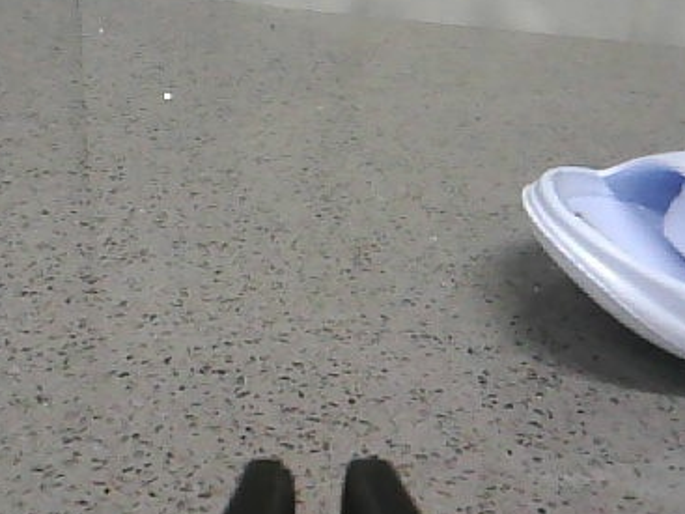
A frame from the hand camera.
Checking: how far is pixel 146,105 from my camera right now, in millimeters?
417 millimeters
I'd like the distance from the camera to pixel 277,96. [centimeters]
44.8 centimeters
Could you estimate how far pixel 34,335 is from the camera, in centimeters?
25.4 centimeters
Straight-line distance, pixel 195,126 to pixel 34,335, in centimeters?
17.0 centimeters
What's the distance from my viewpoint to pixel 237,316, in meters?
0.273 meters
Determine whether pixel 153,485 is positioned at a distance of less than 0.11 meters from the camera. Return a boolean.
False
